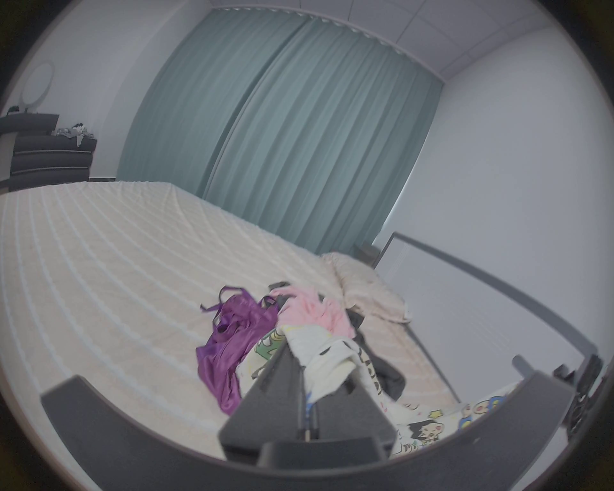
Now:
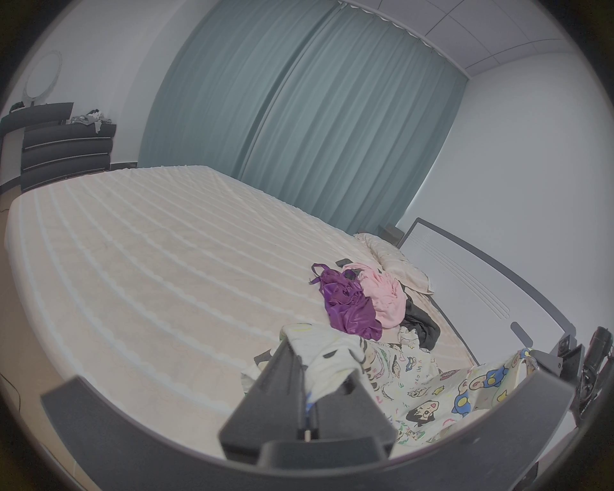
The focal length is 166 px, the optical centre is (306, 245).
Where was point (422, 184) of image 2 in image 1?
[400, 196]
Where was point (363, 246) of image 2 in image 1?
[326, 267]
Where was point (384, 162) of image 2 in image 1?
[356, 175]
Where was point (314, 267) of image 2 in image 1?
[224, 290]
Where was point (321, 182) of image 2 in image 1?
[287, 198]
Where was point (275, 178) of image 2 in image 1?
[240, 195]
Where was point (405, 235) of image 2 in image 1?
[381, 253]
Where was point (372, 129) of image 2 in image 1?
[341, 140]
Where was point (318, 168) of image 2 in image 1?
[284, 183]
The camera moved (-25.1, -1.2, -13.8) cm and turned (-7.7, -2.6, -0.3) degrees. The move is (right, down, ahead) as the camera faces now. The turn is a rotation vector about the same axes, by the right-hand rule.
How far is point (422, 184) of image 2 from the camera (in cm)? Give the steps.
Match in image 1: (400, 196)
Lens distortion: too large to triangulate
Estimated depth ~ 150.4 cm
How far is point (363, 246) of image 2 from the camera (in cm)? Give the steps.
Match in image 1: (326, 267)
Lens distortion: small
Corrected for the turn = (326, 267) rotated by (7.7, 2.6, 0.3) degrees = (333, 245)
Shift in x = 333 - 363 = -30 px
Pixels from centre = 333 - 306 = 27 px
Depth = (focal length * move right - pixels from centre * move ahead) / shift = (166 * (-25.1) - 27 * (-13.8)) / (-30) = (-4166.6 - (-372.6)) / (-30) = -3794 / (-30) = 126.5 cm
